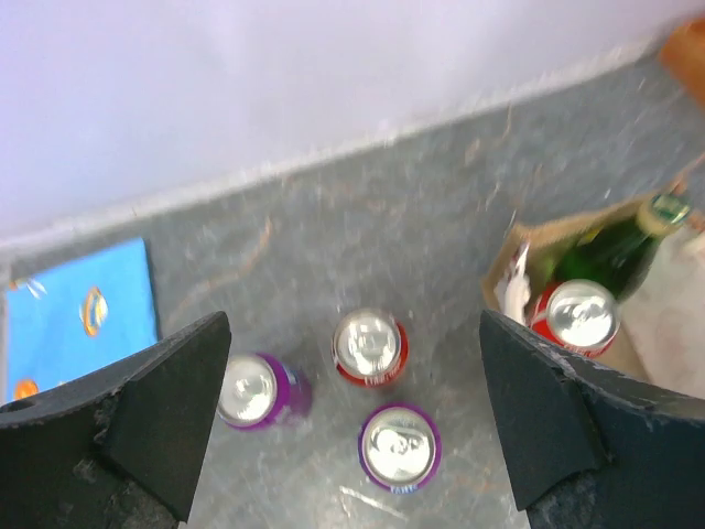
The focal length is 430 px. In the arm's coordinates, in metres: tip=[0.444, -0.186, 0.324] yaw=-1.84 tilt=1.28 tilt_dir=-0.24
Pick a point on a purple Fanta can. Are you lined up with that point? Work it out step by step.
Purple Fanta can: at (266, 393)
Going straight down, the gripper lands at: (394, 400)
Error right in the image ≈ -0.097 m
Error up in the image ≈ -0.003 m
Image right, in the arm's axes = (cos(yaw), sin(yaw)) = (cos(-1.84), sin(-1.84)) = (-0.266, -0.964)
Image up, in the arm's axes = (-sin(yaw), cos(yaw)) = (0.964, -0.266)
Move = error right × image right + error up × image up = -0.097 × (-0.266, -0.964) + (-0.003) × (0.964, -0.266) = (0.023, 0.094) m
New position = tip + move = (0.444, -0.186) + (0.023, 0.094) = (0.467, -0.092) m
Length of the move = √(0.023² + 0.094²) = 0.097 m
Lined up (within 0.02 m)? 0.097 ≥ 0.02, so no
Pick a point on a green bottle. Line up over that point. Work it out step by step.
Green bottle: at (613, 256)
Going straight down, the gripper lands at: (394, 400)
Error right in the image ≈ 0.184 m
Error up in the image ≈ 0.093 m
Image right, in the arm's axes = (cos(yaw), sin(yaw)) = (cos(-1.84), sin(-1.84)) = (-0.266, -0.964)
Image up, in the arm's axes = (-sin(yaw), cos(yaw)) = (0.964, -0.266)
Move = error right × image right + error up × image up = 0.184 × (-0.266, -0.964) + 0.093 × (0.964, -0.266) = (0.041, -0.202) m
New position = tip + move = (0.444, -0.186) + (0.041, -0.202) = (0.485, -0.388) m
Length of the move = √(0.041² + (-0.202)²) = 0.206 m
Lined up already (within 0.02 m)? 0.206 ≥ 0.02, so no
